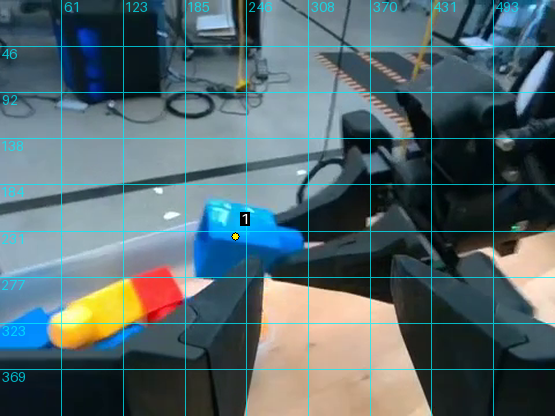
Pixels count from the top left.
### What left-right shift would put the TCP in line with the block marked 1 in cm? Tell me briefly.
That's 4 centimetres to the left.

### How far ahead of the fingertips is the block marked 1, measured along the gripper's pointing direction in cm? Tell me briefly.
The block marked 1 is 8 centimetres ahead.

